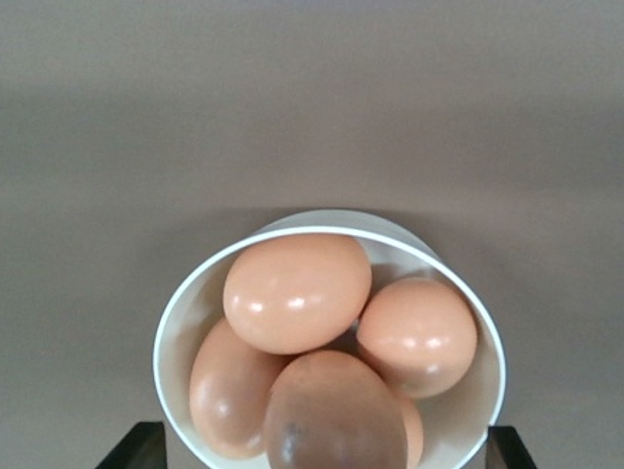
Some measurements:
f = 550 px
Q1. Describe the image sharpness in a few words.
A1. Slightly soft and grainy

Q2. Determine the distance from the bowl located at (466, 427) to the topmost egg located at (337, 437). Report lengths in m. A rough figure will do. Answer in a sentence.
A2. In the real scene, the bowl located at (466, 427) and the topmost egg located at (337, 437) are separated by 0.06 meters, point to point.

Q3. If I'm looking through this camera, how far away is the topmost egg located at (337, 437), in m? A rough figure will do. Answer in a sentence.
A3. In this image, the depth of the topmost egg located at (337, 437) is roughly 0.16 meters.

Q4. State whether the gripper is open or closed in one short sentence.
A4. The gripper is open.

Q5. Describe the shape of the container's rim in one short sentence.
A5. The rim is round.

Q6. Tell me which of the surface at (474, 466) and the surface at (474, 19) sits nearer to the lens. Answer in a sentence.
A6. Between the surface at (474, 466) and the surface at (474, 19), the lens is nearest to the surface at (474, 19).

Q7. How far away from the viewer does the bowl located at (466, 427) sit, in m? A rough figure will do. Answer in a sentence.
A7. In this image, the depth of the bowl located at (466, 427) is roughly 0.19 meters.

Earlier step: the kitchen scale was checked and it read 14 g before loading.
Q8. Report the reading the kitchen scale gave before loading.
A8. 14 g

